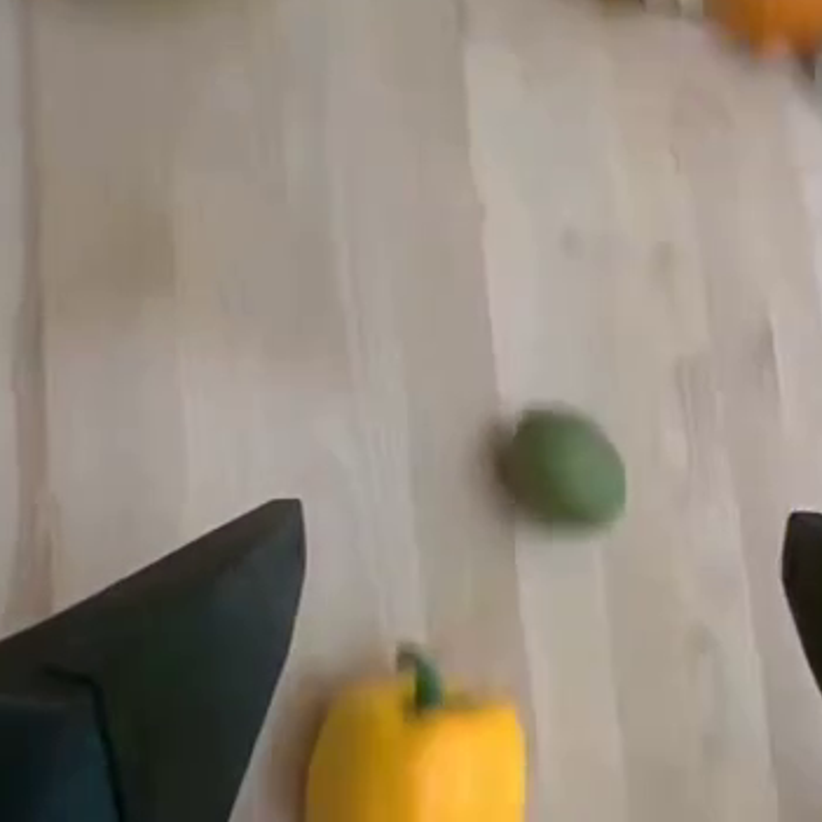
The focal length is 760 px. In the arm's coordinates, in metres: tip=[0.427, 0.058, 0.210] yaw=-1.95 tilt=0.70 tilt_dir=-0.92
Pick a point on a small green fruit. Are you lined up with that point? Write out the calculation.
Small green fruit: pixel (563, 469)
Going straight down, the gripper lands at: (294, 564)
Gap right in the image ≈ 0.104 m
Gap up in the image ≈ 0.041 m
Image right, in the arm's axes = (cos(yaw), sin(yaw)) = (cos(-1.95), sin(-1.95)) = (-0.370, -0.929)
Image up, in the arm's axes = (-sin(yaw), cos(yaw)) = (0.929, -0.370)
Move = gap right × image right + gap up × image up = 0.104 × (-0.370, -0.929) + 0.041 × (0.929, -0.370) = (0.000, -0.112) m
Target = tip + move = (0.427, 0.058) + (0.000, -0.112) = (0.427, -0.054) m
Length of the move = √(0.000² + (-0.112)²) = 0.112 m
Lined up (within 0.02 m)? 0.112 ≥ 0.02, so no
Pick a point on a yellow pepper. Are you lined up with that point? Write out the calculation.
Yellow pepper: pixel (415, 748)
Going straight down, the gripper lands at: (294, 564)
Gap right in the image ≈ 0.032 m
Gap up in the image ≈ -0.059 m
Image right, in the arm's axes = (cos(yaw), sin(yaw)) = (cos(-1.95), sin(-1.95)) = (-0.370, -0.929)
Image up, in the arm's axes = (-sin(yaw), cos(yaw)) = (0.929, -0.370)
Move = gap right × image right + gap up × image up = 0.032 × (-0.370, -0.929) + (-0.059) × (0.929, -0.370) = (-0.067, -0.008) m
Target = tip + move = (0.427, 0.058) + (-0.067, -0.008) = (0.360, 0.050) m
Length of the move = √((-0.067)² + (-0.008)²) = 0.067 m
Lined up (within 0.02 m)? 0.067 ≥ 0.02, so no
